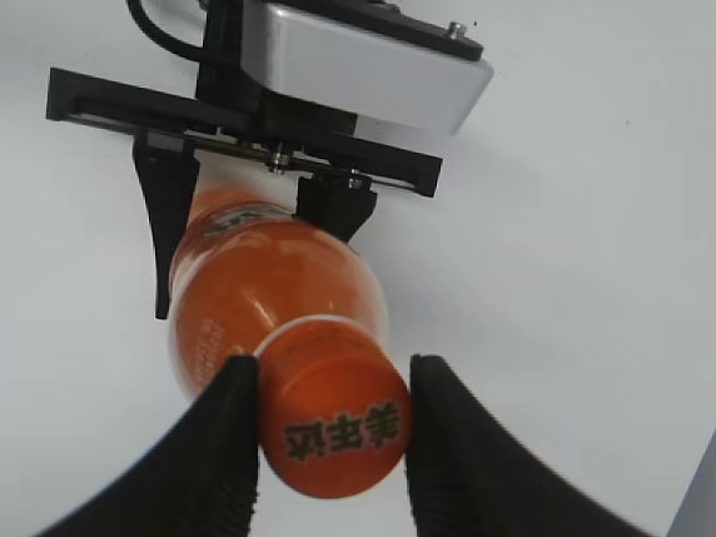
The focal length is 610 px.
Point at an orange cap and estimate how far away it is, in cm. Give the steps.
Position in the image: (334, 407)
Edges: (333, 318), (336, 497)
Size in the image = √((336 − 333)² + (497 − 318)²) = 179 px
True size ≈ 3.3 cm
Distance = focal length × true size / size in the image = 610 × 3.3 / 179 = 11.2 cm
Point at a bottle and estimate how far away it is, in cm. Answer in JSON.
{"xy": [265, 284], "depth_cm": 14.4}
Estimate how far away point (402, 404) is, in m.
0.111
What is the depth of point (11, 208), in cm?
30.6
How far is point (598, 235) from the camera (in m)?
0.391
